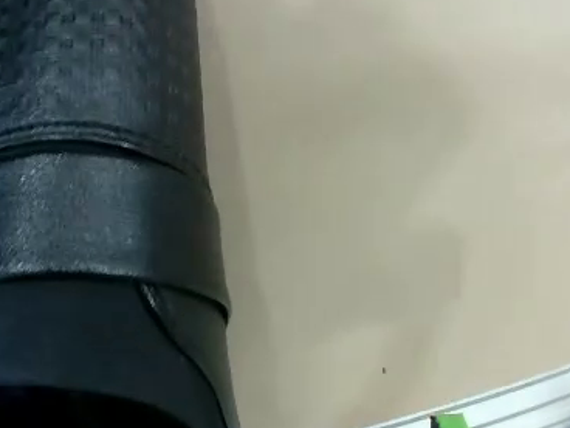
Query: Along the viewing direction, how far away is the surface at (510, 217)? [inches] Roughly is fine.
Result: Close to 8 inches.
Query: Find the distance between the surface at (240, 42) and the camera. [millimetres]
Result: Looks like 169 millimetres.
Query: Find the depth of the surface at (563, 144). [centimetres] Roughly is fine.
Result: I'd estimate 20 centimetres.
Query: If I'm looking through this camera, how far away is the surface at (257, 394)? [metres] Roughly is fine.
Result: 0.22 metres from the camera.
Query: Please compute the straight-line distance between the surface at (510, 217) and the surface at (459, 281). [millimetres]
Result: That's roughly 32 millimetres.
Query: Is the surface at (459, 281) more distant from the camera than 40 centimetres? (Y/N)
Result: N.
